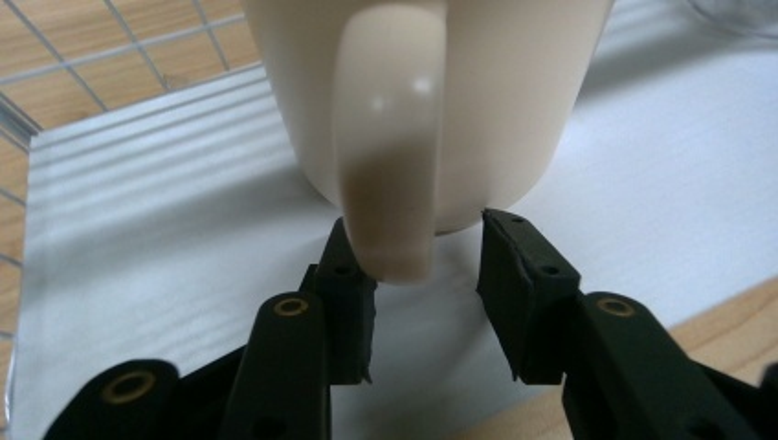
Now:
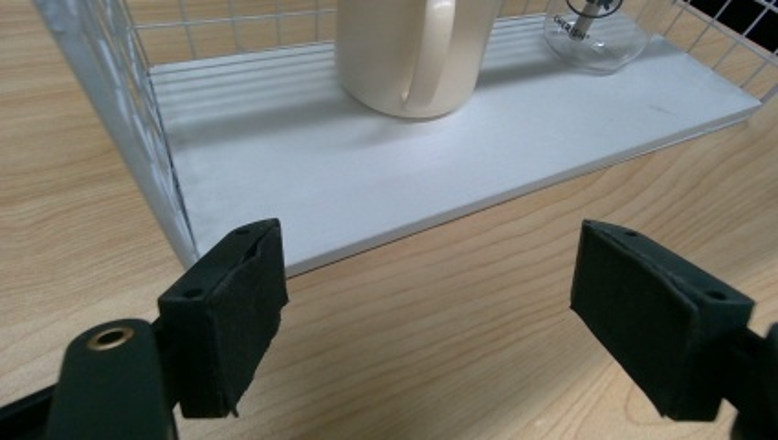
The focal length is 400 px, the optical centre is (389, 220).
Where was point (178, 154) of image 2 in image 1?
[29, 310]
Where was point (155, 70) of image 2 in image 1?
[38, 141]
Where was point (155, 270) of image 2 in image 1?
out of view
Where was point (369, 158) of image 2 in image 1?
hidden
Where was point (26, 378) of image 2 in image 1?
out of view
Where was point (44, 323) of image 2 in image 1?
out of view
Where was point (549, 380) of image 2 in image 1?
out of view
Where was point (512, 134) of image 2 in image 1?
[624, 208]
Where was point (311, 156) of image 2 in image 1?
[241, 298]
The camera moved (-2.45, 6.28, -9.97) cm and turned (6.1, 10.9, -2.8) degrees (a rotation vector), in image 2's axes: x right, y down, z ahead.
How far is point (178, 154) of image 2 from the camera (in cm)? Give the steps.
Same point in image 1: (29, 310)
Lens distortion: small
With the camera's turn undone = (29, 310) rotated by (-6.1, -10.9, 2.8) degrees = (-163, 359)
Parallax in x = -163 - 178 = -341 px
Pixels from centre = -163 - 389 = -552 px
Depth = (focal length × move right - pixels from centre × move ahead) / parallax = (400 × (-2.45) - (-552) × (-9.97)) / (-341) = (-980 - 5503.44) / (-341) = -6483.44 / (-341) = 19.0 cm
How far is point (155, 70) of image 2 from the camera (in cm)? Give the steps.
Same point in image 1: (38, 141)
Lens distortion: small
With the camera's turn undone = (38, 141) rotated by (-6.1, -10.9, 2.8) degrees = (-111, 150)
Parallax in x = -111 - 155 = -266 px
Pixels from centre = -111 - 389 = -500 px
Depth = (focal length × move right - pixels from centre × move ahead) / parallax = (400 × (-2.45) - (-500) × (-9.97)) / (-266) = (-980 - 4985) / (-266) = -5965 / (-266) = 22.4 cm
